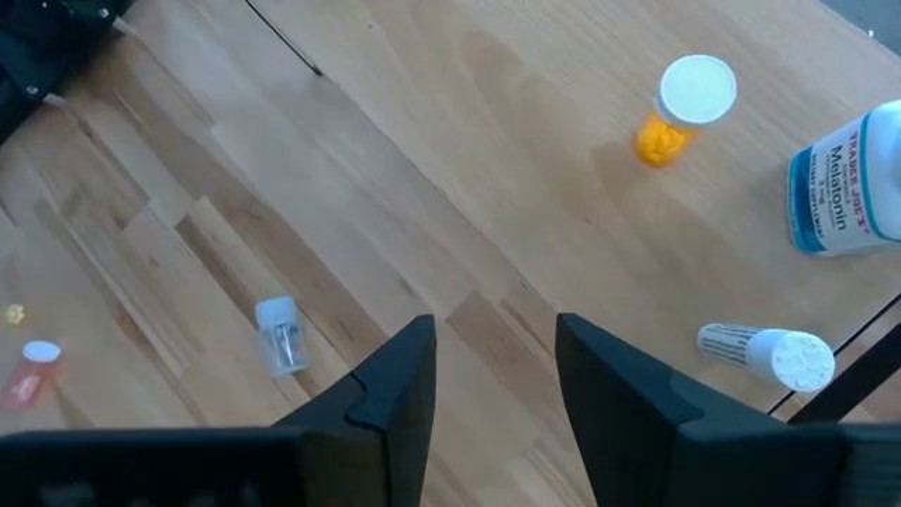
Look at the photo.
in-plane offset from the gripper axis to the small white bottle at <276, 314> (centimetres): 16.6 left, 12.7 down
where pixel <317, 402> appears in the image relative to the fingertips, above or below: below
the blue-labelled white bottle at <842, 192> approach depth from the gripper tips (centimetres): 7.2
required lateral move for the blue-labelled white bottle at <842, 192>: right
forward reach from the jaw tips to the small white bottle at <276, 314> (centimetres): 24.6
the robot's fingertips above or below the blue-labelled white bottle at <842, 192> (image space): below
